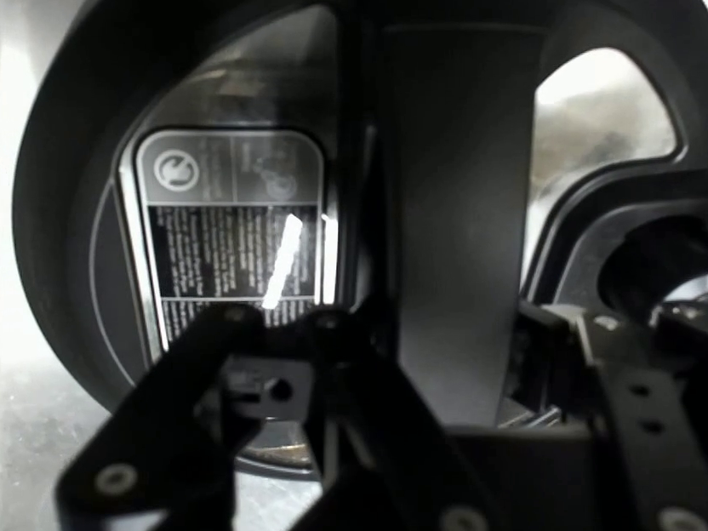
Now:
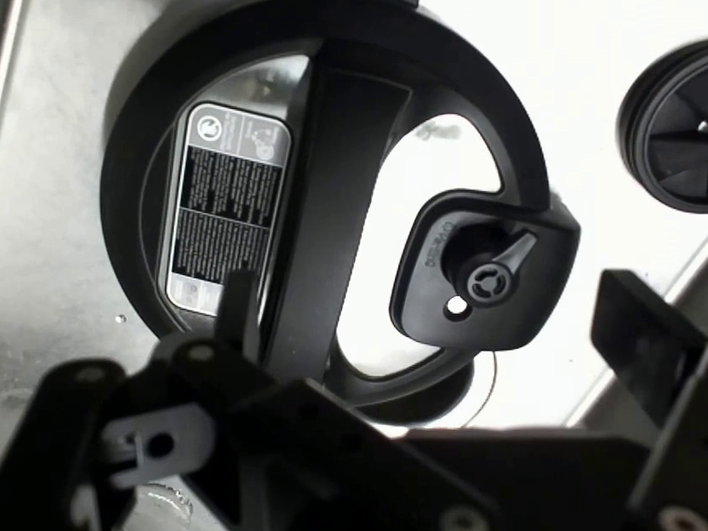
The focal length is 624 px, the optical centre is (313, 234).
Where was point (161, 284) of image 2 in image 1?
hidden
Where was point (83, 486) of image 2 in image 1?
on the gripper
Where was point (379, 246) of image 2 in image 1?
hidden
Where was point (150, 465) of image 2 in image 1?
on the gripper
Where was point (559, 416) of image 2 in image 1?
out of view
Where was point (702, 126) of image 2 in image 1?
out of view
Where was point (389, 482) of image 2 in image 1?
on the gripper
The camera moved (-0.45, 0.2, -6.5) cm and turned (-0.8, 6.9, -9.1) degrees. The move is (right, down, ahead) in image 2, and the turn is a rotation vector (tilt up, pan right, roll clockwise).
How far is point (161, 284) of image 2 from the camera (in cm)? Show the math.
In image 1: hidden, so can't triangulate
Depth by eye ~ 31.4 cm
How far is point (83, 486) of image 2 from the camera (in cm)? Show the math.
In image 1: it moves with the camera, so can't triangulate
Depth by eye ~ 8.2 cm
